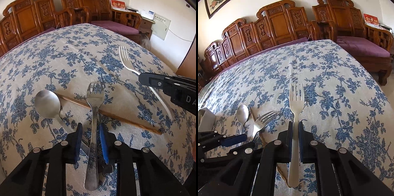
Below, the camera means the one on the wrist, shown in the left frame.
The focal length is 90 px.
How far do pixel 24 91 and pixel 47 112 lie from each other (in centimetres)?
8.9

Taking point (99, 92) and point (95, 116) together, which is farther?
point (99, 92)

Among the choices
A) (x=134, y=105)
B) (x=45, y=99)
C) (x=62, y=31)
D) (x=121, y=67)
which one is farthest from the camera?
(x=62, y=31)

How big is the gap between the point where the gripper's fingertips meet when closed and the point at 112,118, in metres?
0.035

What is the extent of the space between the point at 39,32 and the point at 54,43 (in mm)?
863

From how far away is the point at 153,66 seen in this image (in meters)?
0.225

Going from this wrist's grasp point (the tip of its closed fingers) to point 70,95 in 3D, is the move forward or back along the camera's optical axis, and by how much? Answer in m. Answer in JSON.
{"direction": "forward", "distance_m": 0.026}

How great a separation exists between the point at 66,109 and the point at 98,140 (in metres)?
0.069

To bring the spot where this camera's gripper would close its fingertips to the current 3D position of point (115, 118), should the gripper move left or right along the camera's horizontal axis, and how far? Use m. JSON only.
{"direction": "right", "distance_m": 0.037}

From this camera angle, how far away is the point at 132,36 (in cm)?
78.4

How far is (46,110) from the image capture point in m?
0.128

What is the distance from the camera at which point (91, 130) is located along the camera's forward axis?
0.121 m

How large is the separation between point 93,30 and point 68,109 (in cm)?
41.6

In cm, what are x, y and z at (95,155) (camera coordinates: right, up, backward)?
(-0.2, -7.3, -10.2)

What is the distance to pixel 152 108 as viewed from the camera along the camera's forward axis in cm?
15.1

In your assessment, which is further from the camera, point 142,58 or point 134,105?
point 142,58

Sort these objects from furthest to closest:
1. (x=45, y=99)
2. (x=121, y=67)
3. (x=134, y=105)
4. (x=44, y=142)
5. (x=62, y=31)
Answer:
(x=62, y=31) > (x=121, y=67) > (x=134, y=105) > (x=45, y=99) > (x=44, y=142)

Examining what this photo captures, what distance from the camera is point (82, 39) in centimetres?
29.0

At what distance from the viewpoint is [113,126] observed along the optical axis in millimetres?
131

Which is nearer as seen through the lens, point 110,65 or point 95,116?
point 95,116

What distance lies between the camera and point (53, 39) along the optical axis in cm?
30.0

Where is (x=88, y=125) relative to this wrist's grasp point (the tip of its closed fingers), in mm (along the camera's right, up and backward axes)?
(-3, 1, -1)

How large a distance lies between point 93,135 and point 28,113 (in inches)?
4.82

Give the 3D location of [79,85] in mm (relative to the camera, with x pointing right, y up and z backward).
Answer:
(-35, 23, -167)

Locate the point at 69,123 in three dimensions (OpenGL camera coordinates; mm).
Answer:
(-42, -37, -128)

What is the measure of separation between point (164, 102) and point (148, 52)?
25.4cm

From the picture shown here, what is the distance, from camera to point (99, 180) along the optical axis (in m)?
0.087
